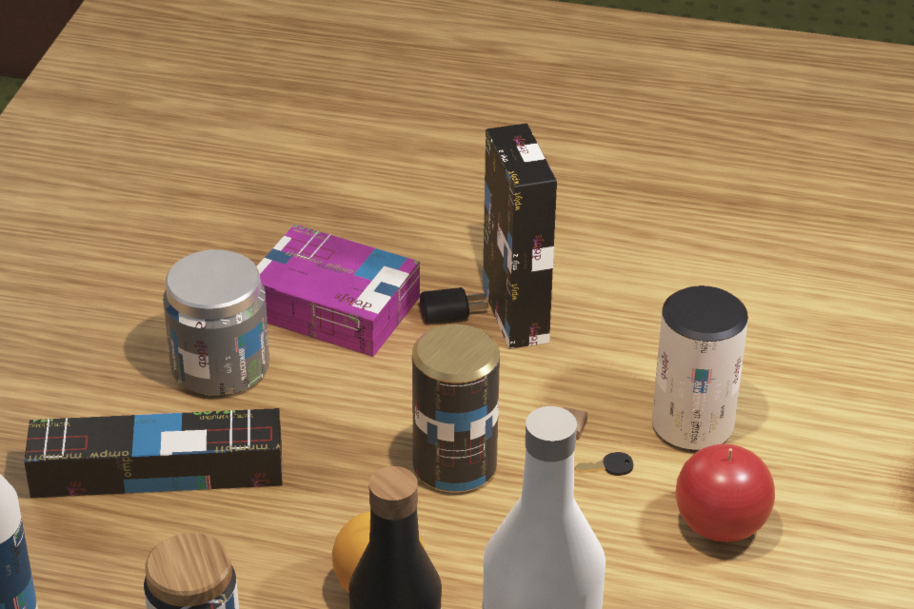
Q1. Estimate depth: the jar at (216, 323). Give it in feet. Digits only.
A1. 5.2

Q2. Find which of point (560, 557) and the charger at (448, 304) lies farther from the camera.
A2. charger at (448, 304)

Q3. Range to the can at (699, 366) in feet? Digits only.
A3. 5.0

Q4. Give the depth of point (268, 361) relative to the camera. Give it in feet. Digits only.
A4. 5.5

